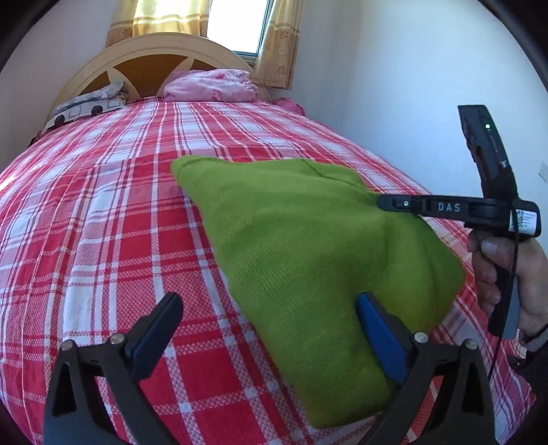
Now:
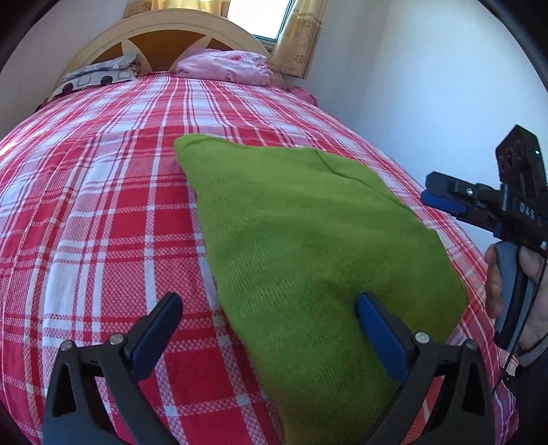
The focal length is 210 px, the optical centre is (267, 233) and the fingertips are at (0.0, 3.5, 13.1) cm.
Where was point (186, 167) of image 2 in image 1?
[185, 187]
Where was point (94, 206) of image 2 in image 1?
[102, 233]
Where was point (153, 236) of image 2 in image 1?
[159, 255]
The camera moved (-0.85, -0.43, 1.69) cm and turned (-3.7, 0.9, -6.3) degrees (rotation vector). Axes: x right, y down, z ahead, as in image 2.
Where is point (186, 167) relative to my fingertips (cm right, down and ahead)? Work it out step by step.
Same point in image 1: (185, 187)
Lens distortion: small
Corrected for the turn = (185, 187) rotated by (3.7, -0.9, 6.3) degrees = (186, 163)
Parallax in y = 163 - 167 = -4 px, too small to triangulate
Estimated depth ~ 18.2 cm
Right of the camera ~ -7.7 cm
Down from the camera ~ -6.3 cm
Offset = (right, down, depth) - fingertips = (-7.7, -6.3, 18.2) - (0.0, 3.5, 13.1) = (-7.7, -9.8, 5.1) cm
Would the fingertips close on that exact spot? no
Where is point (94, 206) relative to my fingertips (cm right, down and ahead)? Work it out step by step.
Same point in image 1: (102, 233)
Lens distortion: too large to triangulate
Estimated depth ~ 15.2 cm
Right of the camera ~ -16.9 cm
Down from the camera ~ -2.7 cm
Offset = (right, down, depth) - fingertips = (-16.9, -2.7, 15.2) - (0.0, 3.5, 13.1) = (-16.9, -6.2, 2.1) cm
Would the fingertips close on that exact spot? no
